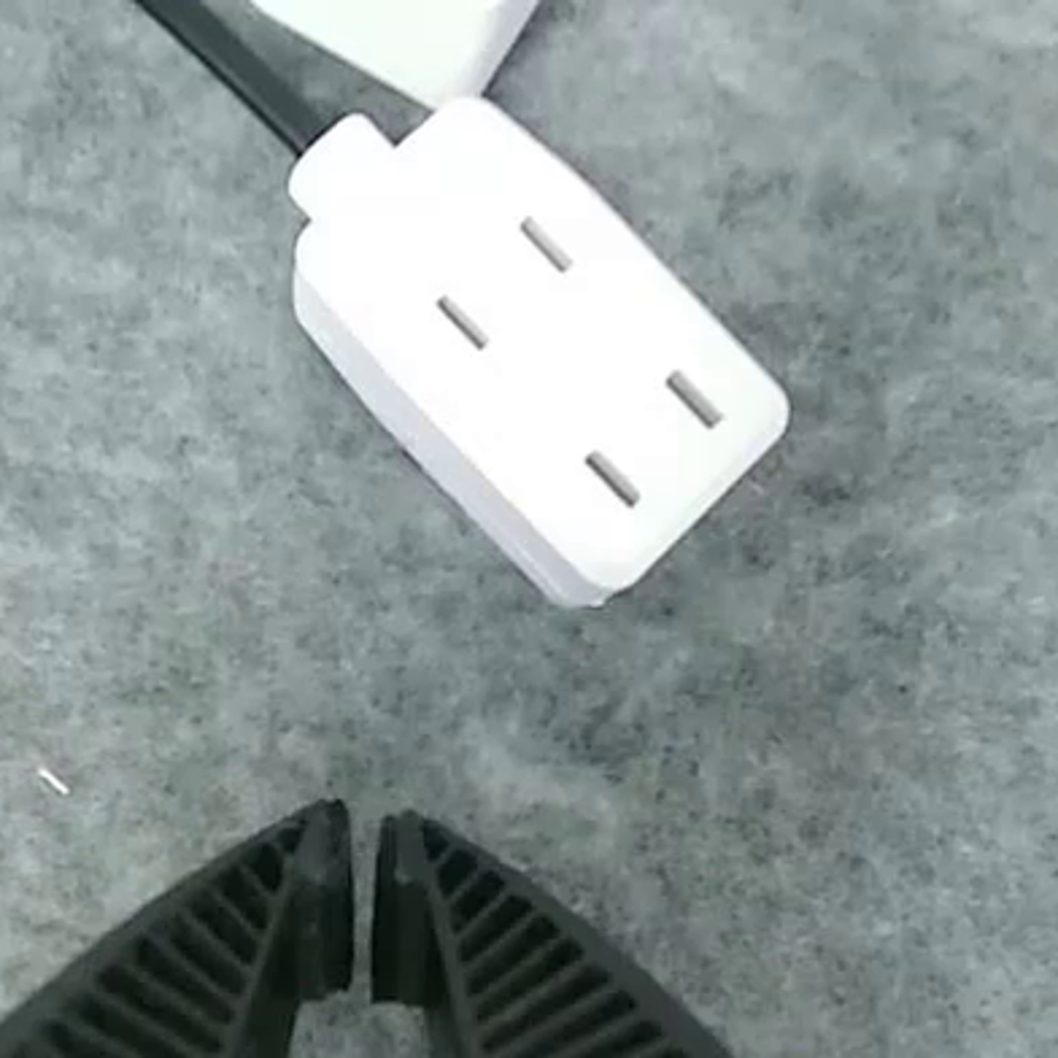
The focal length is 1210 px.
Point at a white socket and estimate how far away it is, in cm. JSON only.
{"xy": [538, 354], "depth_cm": 12.6}
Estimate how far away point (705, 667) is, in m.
0.14
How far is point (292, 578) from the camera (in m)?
0.14
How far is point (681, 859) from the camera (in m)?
0.14
